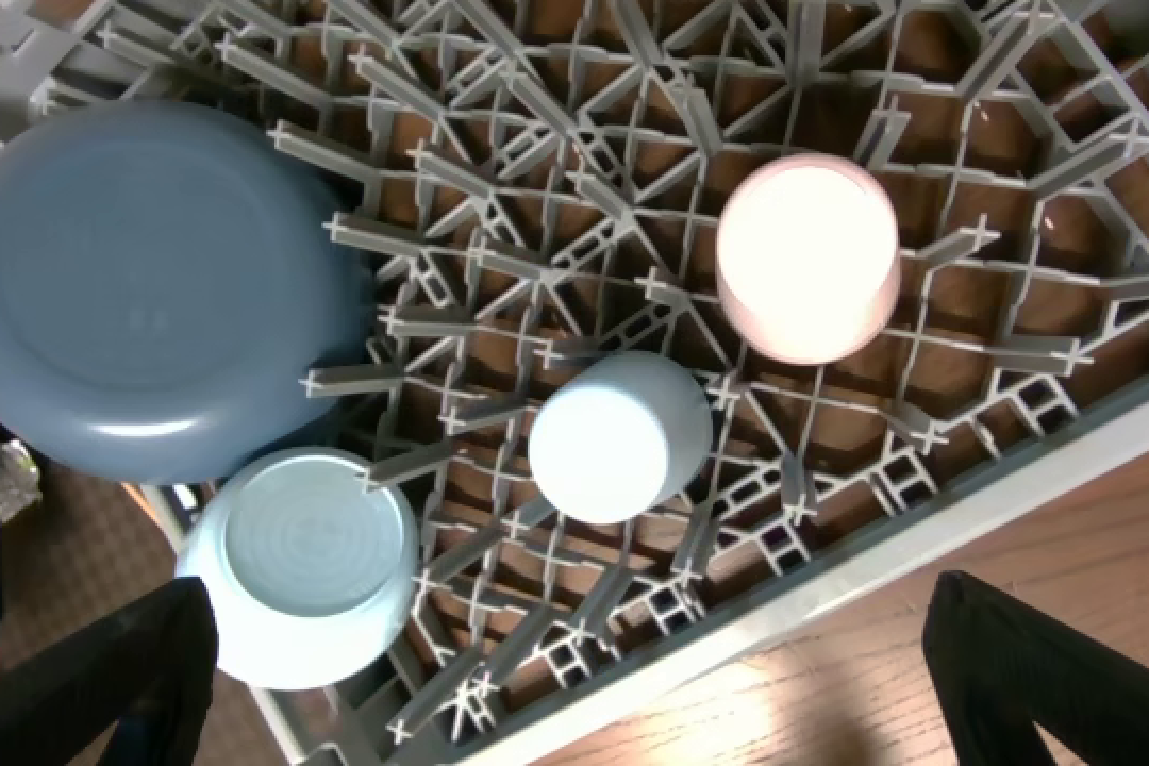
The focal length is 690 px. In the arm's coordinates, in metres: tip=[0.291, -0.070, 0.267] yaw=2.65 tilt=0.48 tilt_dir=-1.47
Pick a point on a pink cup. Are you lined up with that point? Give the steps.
Pink cup: pixel (809, 269)
Spot straight below the gripper: (722, 434)
Gap right in the picture ≈ 0.035 m
Gap up in the picture ≈ 0.068 m
Picture right, in the arm's axes = (cos(yaw), sin(yaw)) = (cos(2.65), sin(2.65)) = (-0.882, 0.472)
Picture up, in the arm's axes = (-sin(yaw), cos(yaw)) = (-0.472, -0.882)
Move = gap right * picture right + gap up * picture up = 0.035 * (-0.882, 0.472) + 0.068 * (-0.472, -0.882) = (-0.063, -0.043) m
New position = tip + move = (0.291, -0.070) + (-0.063, -0.043) = (0.228, -0.113) m
Length of the move = sqrt((-0.063)^2 + (-0.043)^2) = 0.076 m
Lined up (within 0.02 m)? 0.076 >= 0.02, so no
